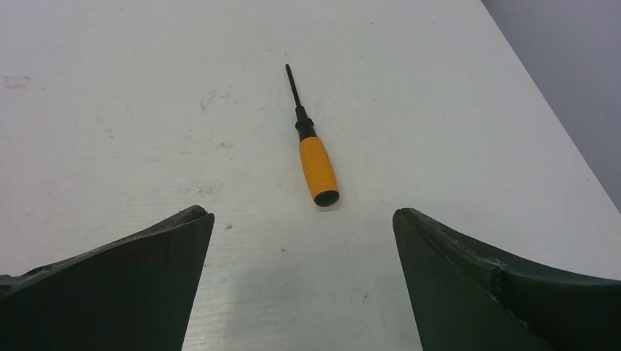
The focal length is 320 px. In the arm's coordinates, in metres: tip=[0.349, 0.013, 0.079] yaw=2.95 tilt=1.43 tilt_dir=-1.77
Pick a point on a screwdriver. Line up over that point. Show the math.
Screwdriver: at (316, 165)
Where the gripper would land: (296, 263)
Gap right in the picture ≈ 0.014 m
Gap up in the picture ≈ 0.067 m
Picture right, in the arm's axes = (cos(yaw), sin(yaw)) = (cos(2.95), sin(2.95)) = (-0.982, 0.190)
Picture up, in the arm's axes = (-sin(yaw), cos(yaw)) = (-0.190, -0.982)
Move = gap right × picture right + gap up × picture up = 0.014 × (-0.982, 0.190) + 0.067 × (-0.190, -0.982) = (-0.026, -0.063) m
New position = tip + move = (0.349, 0.013) + (-0.026, -0.063) = (0.323, -0.050) m
Distance to move = √((-0.026)² + (-0.063)²) = 0.068 m
Lined up before moving (within 0.02 m)? 0.068 ≥ 0.02, so no
